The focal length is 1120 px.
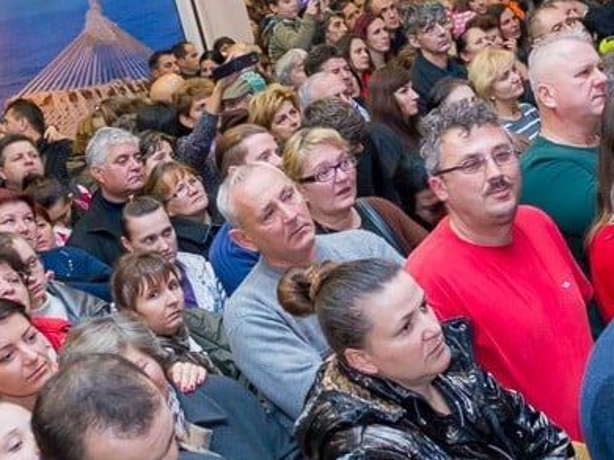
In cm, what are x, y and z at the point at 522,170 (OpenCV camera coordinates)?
(66, -18, 340)

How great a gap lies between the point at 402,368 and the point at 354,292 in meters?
0.17

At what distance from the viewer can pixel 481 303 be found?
105 inches

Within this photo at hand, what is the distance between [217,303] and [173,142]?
6.25ft

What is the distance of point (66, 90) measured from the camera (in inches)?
369

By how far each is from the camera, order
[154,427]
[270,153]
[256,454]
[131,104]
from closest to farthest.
1. [154,427]
2. [256,454]
3. [270,153]
4. [131,104]

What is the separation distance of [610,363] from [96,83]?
25.9 feet

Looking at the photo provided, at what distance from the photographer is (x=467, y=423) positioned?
7.16ft

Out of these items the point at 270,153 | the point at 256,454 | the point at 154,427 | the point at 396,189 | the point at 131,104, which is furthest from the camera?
the point at 131,104

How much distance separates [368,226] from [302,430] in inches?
61.8

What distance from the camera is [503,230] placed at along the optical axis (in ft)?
9.11

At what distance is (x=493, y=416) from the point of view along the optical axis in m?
2.23

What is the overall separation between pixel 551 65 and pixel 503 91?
1308 millimetres

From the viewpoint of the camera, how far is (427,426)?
2104 millimetres

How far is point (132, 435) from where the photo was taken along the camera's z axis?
1.97 meters

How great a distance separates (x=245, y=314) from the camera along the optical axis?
2953 mm

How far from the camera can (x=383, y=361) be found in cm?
209

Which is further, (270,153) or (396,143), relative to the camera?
(396,143)

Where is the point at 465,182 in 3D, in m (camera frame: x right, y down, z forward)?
(0.39, -0.12, 2.73)

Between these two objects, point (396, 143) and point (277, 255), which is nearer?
point (277, 255)

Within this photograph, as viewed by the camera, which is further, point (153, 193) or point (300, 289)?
point (153, 193)

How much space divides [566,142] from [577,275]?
2.09ft

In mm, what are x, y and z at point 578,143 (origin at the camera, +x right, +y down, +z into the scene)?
(835, -265, 3374)
